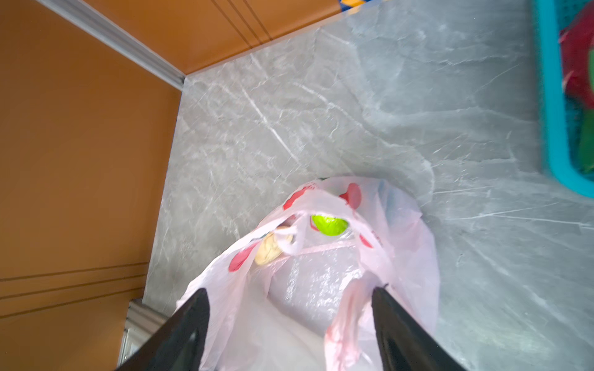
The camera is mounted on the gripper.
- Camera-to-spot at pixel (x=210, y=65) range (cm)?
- 72.9 cm
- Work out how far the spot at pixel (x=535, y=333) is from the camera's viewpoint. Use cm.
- 25.0 cm
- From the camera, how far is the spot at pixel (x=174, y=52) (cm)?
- 68.5 cm
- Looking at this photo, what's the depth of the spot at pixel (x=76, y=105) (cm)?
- 55.3 cm
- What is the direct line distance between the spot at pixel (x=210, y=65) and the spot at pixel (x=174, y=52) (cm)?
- 11.2 cm
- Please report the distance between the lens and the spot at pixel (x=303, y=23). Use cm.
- 54.4 cm
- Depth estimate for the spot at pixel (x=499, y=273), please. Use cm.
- 27.4 cm
